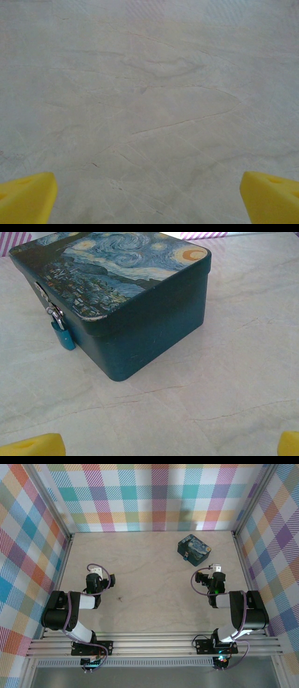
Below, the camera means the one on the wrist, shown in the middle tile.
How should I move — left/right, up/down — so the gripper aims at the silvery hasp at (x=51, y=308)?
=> 10.8 centimeters to the left, 3.2 centimeters up
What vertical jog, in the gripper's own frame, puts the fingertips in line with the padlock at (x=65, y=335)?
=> 0.4 centimeters up
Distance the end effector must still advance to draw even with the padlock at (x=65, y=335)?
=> 13.3 centimeters
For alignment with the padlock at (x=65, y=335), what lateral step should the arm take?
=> 10.4 centimeters to the left
